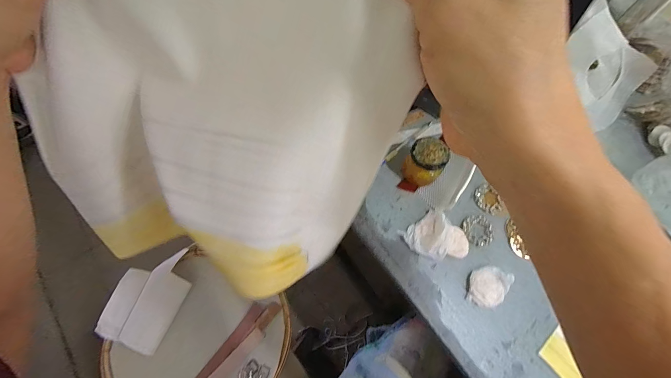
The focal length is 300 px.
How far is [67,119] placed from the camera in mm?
296

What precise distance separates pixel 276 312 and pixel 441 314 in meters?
0.342

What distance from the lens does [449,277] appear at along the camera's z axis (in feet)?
1.489

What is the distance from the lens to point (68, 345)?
1.077m

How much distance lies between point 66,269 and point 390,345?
44.09 inches

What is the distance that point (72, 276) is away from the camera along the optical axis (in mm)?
1054

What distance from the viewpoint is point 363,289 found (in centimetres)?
109.5

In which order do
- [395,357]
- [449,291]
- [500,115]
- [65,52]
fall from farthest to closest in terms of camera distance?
[395,357], [449,291], [65,52], [500,115]

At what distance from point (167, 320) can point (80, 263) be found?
71.3 cm

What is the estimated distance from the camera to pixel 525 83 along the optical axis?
0.112 metres

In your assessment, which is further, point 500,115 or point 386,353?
point 386,353

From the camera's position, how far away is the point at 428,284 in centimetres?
44.9

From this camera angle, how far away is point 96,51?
267mm

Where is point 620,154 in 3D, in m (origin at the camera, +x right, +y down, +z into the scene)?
(0.530, -0.063, 0.558)

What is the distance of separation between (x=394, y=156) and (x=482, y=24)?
41.9cm

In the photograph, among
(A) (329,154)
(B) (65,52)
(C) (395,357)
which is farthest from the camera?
(C) (395,357)

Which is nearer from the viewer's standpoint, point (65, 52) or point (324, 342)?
point (65, 52)

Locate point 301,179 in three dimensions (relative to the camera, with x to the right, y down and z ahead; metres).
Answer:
(-0.021, -0.006, 0.187)

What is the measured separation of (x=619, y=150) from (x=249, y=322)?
78.7 cm

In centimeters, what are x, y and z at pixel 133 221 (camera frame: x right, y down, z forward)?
(-26.6, 4.2, 39.5)

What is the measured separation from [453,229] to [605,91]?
420mm

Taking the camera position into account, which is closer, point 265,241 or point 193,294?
point 265,241

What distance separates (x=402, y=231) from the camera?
1.560 ft
